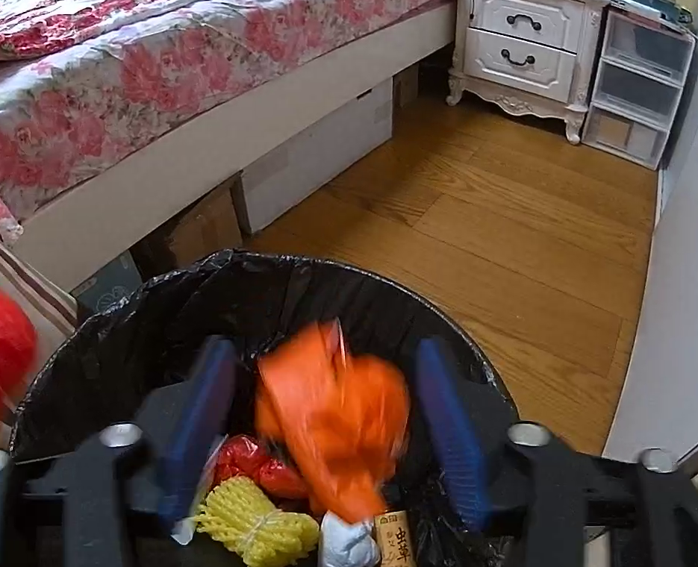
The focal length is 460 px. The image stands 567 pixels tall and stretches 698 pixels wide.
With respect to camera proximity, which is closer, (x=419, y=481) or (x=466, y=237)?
(x=419, y=481)

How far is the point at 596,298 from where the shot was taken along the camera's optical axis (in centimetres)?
98.4

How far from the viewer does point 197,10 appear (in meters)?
0.678

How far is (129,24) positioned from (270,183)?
55.3cm

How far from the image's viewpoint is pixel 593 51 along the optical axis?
1.219 meters

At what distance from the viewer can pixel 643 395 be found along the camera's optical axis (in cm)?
63.8

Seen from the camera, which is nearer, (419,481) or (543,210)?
(419,481)

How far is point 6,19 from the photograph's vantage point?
2.679 ft

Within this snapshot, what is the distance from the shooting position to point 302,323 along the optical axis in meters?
0.296

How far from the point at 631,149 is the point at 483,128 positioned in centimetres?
56.3

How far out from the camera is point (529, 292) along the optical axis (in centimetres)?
100.6

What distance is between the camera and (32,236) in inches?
23.41

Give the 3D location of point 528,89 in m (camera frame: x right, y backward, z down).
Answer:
(0.639, -1.420, -0.659)

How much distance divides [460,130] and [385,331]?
4.616 feet

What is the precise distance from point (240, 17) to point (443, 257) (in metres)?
0.704

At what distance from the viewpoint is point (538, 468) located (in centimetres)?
7.0

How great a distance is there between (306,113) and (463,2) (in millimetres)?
814

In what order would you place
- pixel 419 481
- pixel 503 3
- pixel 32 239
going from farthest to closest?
1. pixel 503 3
2. pixel 32 239
3. pixel 419 481

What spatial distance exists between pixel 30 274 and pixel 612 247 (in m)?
1.255

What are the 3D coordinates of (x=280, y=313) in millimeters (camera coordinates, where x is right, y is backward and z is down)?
(-44, -297, 20)

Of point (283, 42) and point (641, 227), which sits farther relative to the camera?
point (641, 227)

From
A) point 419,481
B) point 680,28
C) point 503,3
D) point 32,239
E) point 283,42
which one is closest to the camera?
point 419,481

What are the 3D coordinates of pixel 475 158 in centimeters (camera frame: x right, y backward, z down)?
(40.8, -139.2, -39.1)
